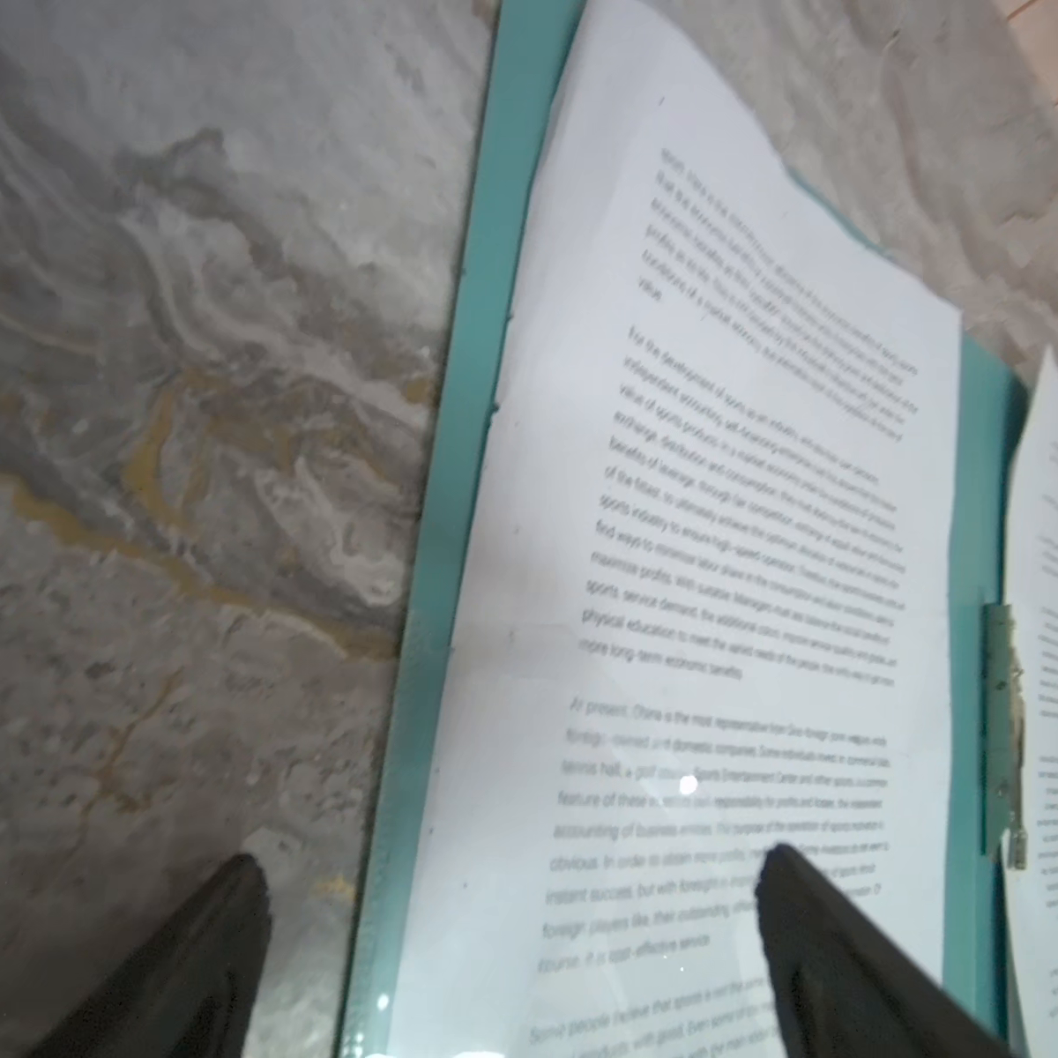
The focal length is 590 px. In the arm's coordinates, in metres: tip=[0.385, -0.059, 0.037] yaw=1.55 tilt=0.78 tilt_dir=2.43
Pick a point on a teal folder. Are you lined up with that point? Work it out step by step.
Teal folder: pixel (495, 222)
Spot straight below the gripper: (438, 837)
Gap right in the image ≈ 0.011 m
Gap up in the image ≈ 0.119 m
Image right, in the arm's axes = (cos(yaw), sin(yaw)) = (cos(1.55), sin(1.55)) = (0.021, 1.000)
Image up, in the arm's axes = (-sin(yaw), cos(yaw)) = (-1.000, 0.021)
Move = gap right × image right + gap up × image up = 0.011 × (0.021, 1.000) + 0.119 × (-1.000, 0.021) = (-0.119, 0.013) m
Goal = tip + move = (0.385, -0.059) + (-0.119, 0.013) = (0.266, -0.046) m
Length of the move = √((-0.119)² + 0.013²) = 0.120 m
Lined up (within 0.02 m)? 0.120 ≥ 0.02, so no
